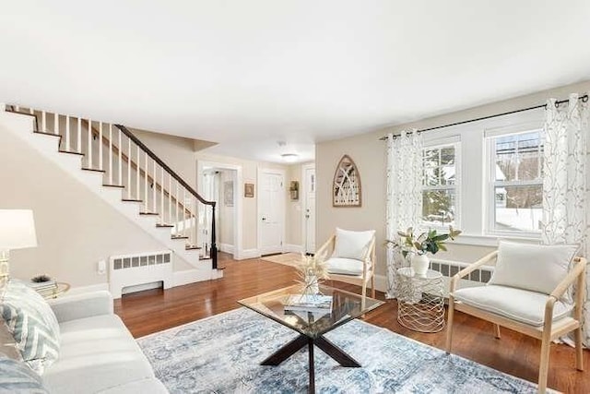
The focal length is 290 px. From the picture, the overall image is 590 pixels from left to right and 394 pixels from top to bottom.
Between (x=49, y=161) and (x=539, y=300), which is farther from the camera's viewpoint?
(x=49, y=161)

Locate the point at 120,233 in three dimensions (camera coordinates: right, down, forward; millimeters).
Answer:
(-2245, 474, 3740)

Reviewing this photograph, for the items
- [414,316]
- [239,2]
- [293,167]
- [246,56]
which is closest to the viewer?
[239,2]

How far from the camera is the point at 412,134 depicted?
3.45 metres

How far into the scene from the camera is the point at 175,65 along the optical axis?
7.02ft

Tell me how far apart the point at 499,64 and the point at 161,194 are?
13.2 ft

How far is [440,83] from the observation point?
2.44 meters

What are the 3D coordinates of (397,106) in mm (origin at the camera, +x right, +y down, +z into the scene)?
(1062, -934, 3008)

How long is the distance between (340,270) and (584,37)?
102 inches

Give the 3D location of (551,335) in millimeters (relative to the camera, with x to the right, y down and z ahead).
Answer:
(1550, 835, 1757)

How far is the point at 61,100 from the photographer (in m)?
2.79

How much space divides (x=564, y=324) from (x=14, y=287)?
329 centimetres

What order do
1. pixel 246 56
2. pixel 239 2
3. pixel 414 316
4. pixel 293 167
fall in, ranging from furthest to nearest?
1. pixel 293 167
2. pixel 414 316
3. pixel 246 56
4. pixel 239 2

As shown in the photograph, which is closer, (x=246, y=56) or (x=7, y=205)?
(x=246, y=56)

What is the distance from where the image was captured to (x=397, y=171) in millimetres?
3572

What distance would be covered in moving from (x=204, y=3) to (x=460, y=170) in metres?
2.92

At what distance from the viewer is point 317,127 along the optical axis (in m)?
3.77

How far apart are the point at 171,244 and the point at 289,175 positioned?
3.48 meters

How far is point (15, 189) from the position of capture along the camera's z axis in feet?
10.0

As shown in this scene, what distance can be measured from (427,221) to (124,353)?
3244mm

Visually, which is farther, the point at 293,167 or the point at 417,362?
the point at 293,167

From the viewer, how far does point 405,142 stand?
11.5ft

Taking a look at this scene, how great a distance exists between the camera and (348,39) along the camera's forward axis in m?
1.77
